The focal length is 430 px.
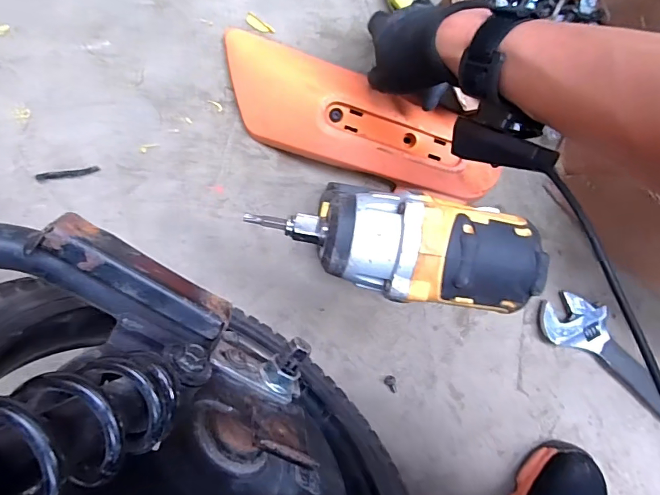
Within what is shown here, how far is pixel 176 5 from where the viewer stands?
437mm

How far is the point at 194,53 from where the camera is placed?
44.5cm

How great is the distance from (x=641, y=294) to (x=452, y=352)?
0.24 meters

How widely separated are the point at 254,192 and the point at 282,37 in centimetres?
17.3

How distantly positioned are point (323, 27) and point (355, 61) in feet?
0.16

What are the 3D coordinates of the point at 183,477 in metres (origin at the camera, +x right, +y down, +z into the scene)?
(-0.082, 0.129, 0.253)

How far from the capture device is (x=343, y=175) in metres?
0.48

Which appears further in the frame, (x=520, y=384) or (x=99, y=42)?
(x=520, y=384)

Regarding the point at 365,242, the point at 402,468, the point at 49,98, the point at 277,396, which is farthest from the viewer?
the point at 402,468

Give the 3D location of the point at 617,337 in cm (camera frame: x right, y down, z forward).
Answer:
(36.2, 11.2, 54.2)

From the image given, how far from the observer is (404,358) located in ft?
1.68

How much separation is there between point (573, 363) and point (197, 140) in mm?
518

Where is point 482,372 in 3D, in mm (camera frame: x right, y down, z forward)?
(185, 149, 524)

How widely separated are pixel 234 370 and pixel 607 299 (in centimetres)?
47.4

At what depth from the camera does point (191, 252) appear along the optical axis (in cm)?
47.1

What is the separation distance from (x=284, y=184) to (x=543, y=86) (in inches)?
11.48

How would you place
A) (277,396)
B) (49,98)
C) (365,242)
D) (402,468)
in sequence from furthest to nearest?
(402,468), (49,98), (277,396), (365,242)

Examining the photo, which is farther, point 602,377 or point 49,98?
point 602,377

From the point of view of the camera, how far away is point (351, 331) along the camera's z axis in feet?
1.65

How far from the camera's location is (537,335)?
1.720ft

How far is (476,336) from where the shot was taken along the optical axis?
518 mm

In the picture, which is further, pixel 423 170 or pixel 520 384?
pixel 520 384

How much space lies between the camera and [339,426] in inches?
16.35
